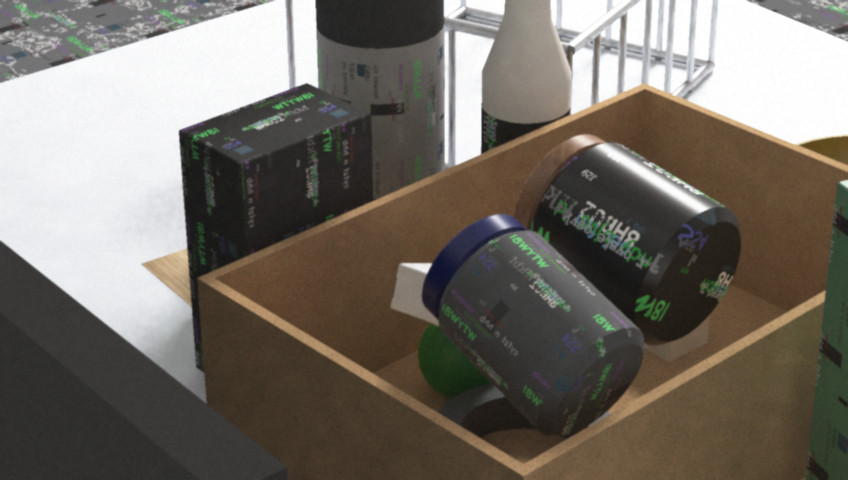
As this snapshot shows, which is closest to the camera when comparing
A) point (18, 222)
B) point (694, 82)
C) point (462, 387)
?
point (462, 387)

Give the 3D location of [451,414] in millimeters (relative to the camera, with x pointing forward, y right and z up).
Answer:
(1169, 16, -103)

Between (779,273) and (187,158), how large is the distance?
1.318 ft

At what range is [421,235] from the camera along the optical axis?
1236 millimetres

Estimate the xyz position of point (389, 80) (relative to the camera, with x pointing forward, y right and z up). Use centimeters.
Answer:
(132.7, -2.3, 10.7)

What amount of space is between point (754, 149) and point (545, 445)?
252 millimetres

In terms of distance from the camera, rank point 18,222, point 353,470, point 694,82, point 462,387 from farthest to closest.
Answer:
1. point 694,82
2. point 18,222
3. point 462,387
4. point 353,470

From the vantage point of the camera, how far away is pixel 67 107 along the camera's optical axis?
1600 mm

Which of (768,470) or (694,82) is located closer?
(768,470)

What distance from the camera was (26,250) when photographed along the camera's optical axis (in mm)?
1397

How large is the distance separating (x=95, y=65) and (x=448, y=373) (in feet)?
1.98

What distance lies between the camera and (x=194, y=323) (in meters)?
1.24

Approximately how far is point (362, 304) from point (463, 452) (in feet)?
0.81

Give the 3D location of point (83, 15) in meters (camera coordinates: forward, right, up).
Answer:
(4.016, -0.690, 0.455)

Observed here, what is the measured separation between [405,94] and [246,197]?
218mm

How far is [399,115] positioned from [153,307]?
0.688 ft

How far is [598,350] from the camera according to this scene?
3.305 ft

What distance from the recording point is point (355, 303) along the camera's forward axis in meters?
1.22

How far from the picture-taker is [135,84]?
1637mm

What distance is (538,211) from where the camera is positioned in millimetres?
1130

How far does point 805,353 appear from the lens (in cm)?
110.5

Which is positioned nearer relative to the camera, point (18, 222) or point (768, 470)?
point (768, 470)

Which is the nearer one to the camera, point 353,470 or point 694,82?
point 353,470
